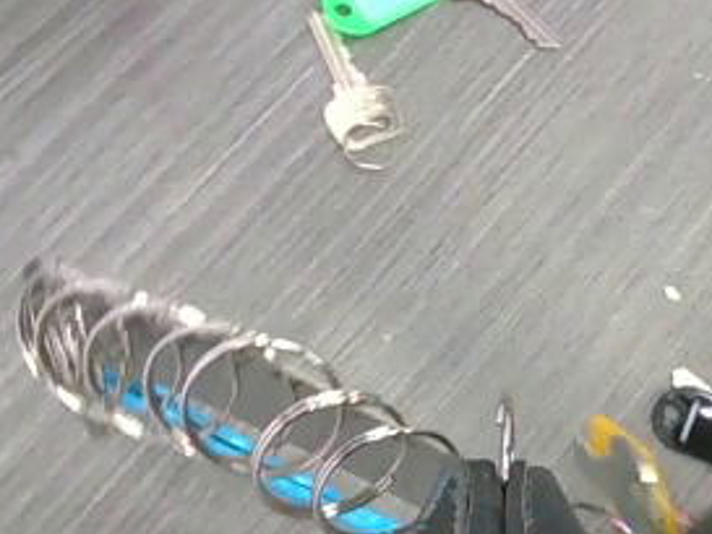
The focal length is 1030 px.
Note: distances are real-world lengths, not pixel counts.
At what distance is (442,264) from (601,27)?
0.106 m

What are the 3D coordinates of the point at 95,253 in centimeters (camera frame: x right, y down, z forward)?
(-8.1, -0.3, 34.3)

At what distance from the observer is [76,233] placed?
13.62 inches

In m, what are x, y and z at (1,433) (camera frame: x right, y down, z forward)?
(-0.106, 0.051, 0.326)

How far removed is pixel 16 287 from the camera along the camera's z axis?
0.341 meters

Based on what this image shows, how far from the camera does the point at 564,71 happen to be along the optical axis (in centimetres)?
35.9

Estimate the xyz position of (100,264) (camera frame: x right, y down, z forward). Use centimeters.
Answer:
(-7.9, 0.0, 34.2)

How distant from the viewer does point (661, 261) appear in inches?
13.23

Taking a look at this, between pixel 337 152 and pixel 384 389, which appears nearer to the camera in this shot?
pixel 384 389

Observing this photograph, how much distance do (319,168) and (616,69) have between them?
110mm

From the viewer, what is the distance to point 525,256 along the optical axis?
0.338 m

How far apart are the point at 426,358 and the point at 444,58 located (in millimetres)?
107

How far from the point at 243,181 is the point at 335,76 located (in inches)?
1.88

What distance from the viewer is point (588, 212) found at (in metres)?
0.342

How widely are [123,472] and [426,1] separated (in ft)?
0.613

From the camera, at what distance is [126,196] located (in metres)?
0.349

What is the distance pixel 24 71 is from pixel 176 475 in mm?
145

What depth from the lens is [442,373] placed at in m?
0.327

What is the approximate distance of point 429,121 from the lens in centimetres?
35.4
